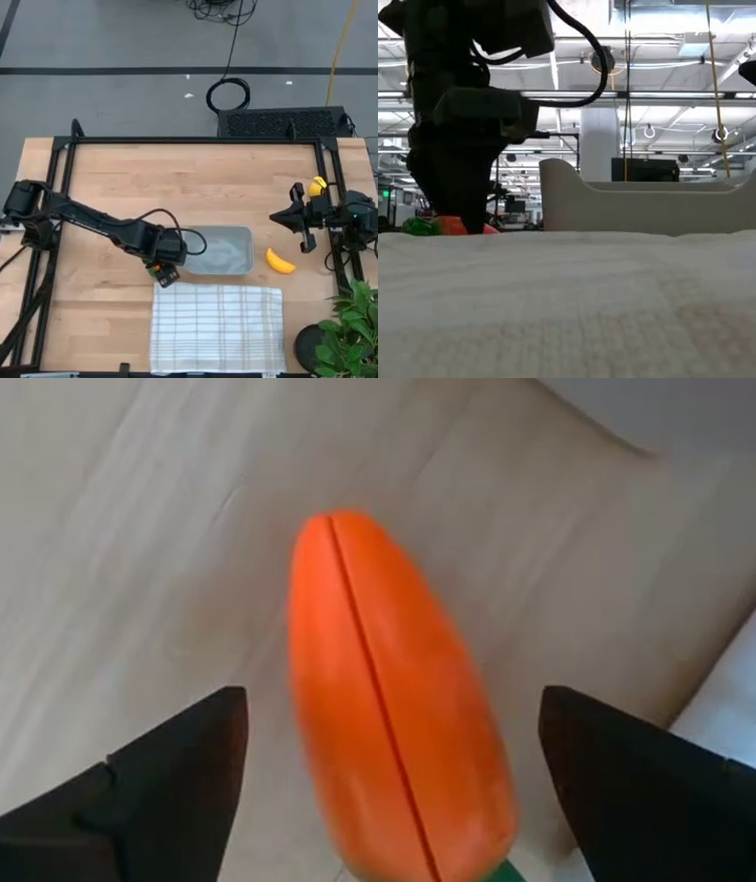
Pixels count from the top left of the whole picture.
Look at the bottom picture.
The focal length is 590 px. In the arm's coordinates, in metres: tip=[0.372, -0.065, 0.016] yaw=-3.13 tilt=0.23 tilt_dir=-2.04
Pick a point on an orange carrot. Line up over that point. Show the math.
Orange carrot: at (379, 628)
Spot straight below the gripper: (400, 718)
Gap right in the image ≈ -0.005 m
Gap up in the image ≈ 0.018 m
Image right, in the arm's axes = (cos(yaw), sin(yaw)) = (cos(-3.13), sin(-3.13)) = (-1.000, -0.012)
Image up, in the arm's axes = (-sin(yaw), cos(yaw)) = (0.012, -1.000)
Move = gap right * image right + gap up * image up = -0.005 * (-1.000, -0.012) + 0.018 * (0.012, -1.000) = (0.005, -0.018) m
Goal = tip + move = (0.372, -0.065) + (0.005, -0.018) = (0.377, -0.083) m
Distance to move = sqrt(0.005^2 + (-0.018)^2) = 0.019 m
Lined up before the move (within 0.02 m)? 0.019 < 0.02, so yes
